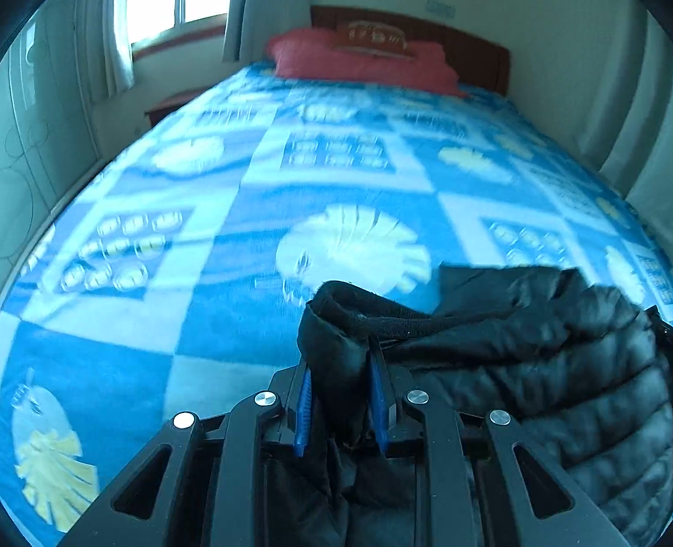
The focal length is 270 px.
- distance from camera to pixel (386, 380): 82 mm
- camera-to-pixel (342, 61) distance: 809 mm
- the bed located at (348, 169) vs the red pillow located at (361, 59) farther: The red pillow
